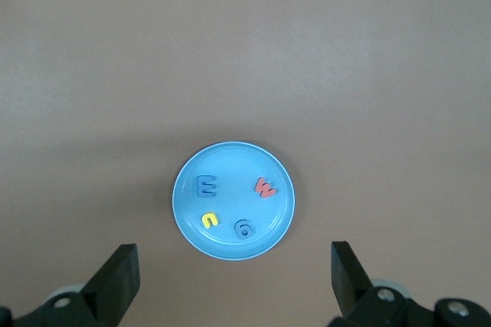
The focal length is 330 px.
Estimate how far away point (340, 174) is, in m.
0.551
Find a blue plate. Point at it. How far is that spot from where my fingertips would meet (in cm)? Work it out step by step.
Where the fingertips would meet: pixel (235, 246), depth ≈ 16.4 cm
Blue plate: pixel (233, 193), depth ≈ 54.7 cm
Forward = object depth − fingertip depth = 54.7 − 16.4 = 38.3 cm
Right of the fingertips ≈ -2.8 cm
Down from the fingertips ≈ 5.0 cm
Distance = √(forward² + right² + down²) = √(38.3² + (-2.8)² + 5.0²) = 38.7 cm
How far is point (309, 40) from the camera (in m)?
0.530
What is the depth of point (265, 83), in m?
0.535
